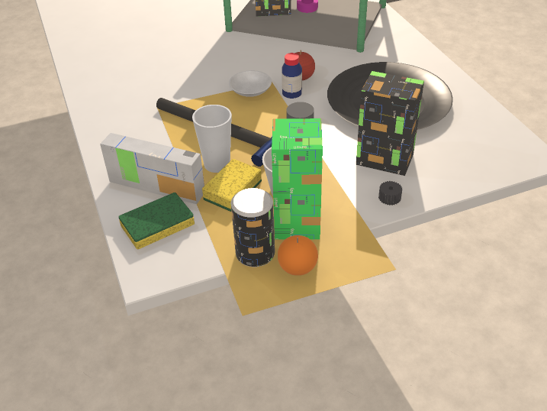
**Which one is more distant from the lens: the can at (253,227) or the bowl at (250,82)? Tell me briefly.**
The bowl is the farther one.

**Find which of the box at (297,177) and the spot at pixel (220,101) lies farther from the camera. Tell me briefly.**
My answer is the spot at pixel (220,101).

**camera to the sponge at (156,220) distance pls
In m, please. Tell me briefly.**
Roughly 1.17 m from the viewpoint.

**What's the camera's distance to the spot at pixel (417,182) (m)? Tell me briefly.**
1.26 m from the camera.

**I'm wondering how far the box at (297,177) is from the can at (253,227). In m, please. Tell me briefly.**
About 0.10 m apart.

**How far away does the spot at pixel (123,182) sit from the point where this was shot (m)? Tell me briefly.**
I'd say 1.27 m.

